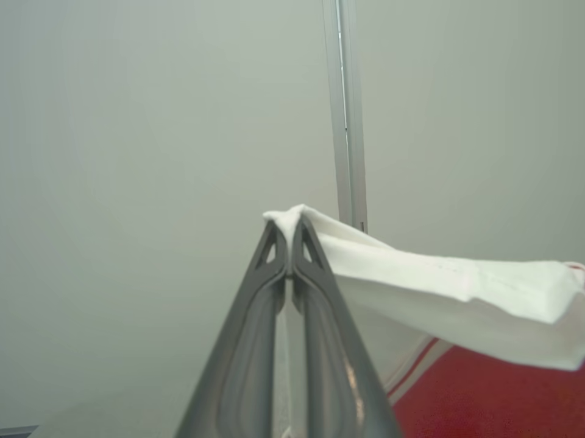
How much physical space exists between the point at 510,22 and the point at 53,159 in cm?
110.3

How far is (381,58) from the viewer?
67.5 centimetres

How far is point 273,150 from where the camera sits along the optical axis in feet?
2.206

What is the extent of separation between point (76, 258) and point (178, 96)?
0.436 m

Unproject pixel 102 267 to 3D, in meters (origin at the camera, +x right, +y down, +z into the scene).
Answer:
(-0.440, 0.114, 0.661)

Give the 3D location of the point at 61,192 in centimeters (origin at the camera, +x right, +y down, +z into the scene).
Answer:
(-51.1, -5.8, 62.1)

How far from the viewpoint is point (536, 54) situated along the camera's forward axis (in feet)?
2.353

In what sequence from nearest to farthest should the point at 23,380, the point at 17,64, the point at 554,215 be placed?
the point at 17,64, the point at 23,380, the point at 554,215

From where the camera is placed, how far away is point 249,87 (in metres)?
0.643

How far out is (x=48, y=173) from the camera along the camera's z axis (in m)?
0.609

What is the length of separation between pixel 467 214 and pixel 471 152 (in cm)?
15.6

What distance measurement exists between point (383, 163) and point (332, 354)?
71.2 centimetres

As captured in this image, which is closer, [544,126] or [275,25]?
[275,25]

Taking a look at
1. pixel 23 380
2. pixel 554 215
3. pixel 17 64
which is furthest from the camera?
pixel 554 215

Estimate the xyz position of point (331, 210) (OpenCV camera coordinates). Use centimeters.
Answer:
(9.1, -2.1, 70.7)

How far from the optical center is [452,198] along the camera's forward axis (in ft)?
2.493

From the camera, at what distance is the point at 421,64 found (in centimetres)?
68.9

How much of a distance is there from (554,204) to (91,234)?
116.8cm

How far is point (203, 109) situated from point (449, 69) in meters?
0.581

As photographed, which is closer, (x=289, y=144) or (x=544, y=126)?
(x=289, y=144)

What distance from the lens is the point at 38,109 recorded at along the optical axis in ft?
1.918

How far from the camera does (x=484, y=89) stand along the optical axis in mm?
719

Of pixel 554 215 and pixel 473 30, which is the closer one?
pixel 473 30
